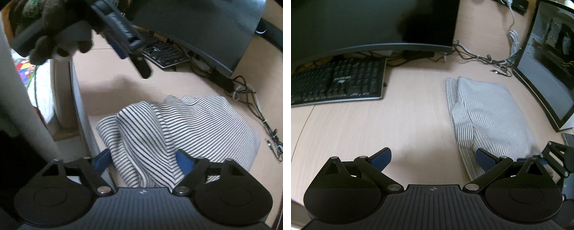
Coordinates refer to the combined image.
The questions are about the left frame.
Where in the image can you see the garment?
(177,127)

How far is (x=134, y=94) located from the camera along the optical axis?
286mm

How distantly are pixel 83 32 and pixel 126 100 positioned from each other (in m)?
0.16

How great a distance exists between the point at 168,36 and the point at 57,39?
458mm

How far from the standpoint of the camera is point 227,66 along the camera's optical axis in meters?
0.30

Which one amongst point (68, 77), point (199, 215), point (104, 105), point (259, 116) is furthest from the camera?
point (68, 77)

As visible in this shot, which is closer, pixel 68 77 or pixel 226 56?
pixel 226 56

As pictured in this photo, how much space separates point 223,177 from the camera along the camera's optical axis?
61 mm

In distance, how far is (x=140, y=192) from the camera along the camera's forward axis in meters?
0.06

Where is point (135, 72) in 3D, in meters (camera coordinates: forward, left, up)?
(0.354, 0.025, 0.132)

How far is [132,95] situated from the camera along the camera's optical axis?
28.1 cm

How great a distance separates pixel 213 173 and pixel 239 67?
1.822 ft

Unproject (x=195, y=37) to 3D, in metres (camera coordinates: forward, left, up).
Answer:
(0.358, -0.170, 0.277)

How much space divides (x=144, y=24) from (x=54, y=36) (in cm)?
60.6

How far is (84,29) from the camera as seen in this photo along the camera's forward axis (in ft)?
0.39

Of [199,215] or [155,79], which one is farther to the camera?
[155,79]

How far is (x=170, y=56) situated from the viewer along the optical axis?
413mm

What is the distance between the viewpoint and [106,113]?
0.23m
